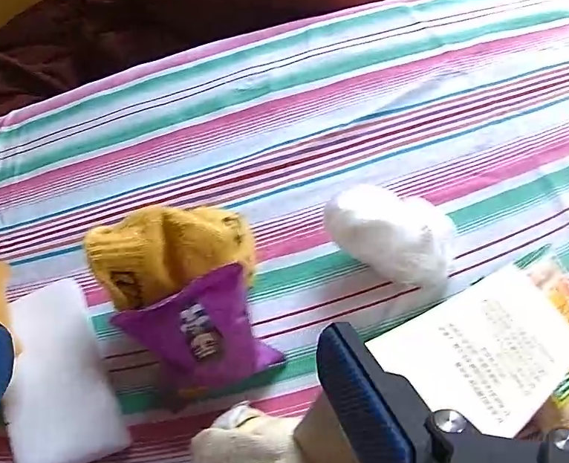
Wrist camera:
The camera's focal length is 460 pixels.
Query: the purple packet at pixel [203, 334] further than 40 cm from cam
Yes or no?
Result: No.
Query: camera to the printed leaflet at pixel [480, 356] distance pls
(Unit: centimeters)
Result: ~13.1 cm.
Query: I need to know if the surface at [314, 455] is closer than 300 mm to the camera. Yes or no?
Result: Yes.
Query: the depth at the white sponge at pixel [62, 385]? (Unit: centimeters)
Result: ~19.0 cm.
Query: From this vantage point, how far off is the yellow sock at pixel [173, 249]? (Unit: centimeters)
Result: ~18.6 cm.
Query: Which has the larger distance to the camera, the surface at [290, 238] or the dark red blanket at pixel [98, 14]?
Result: The dark red blanket at pixel [98, 14].
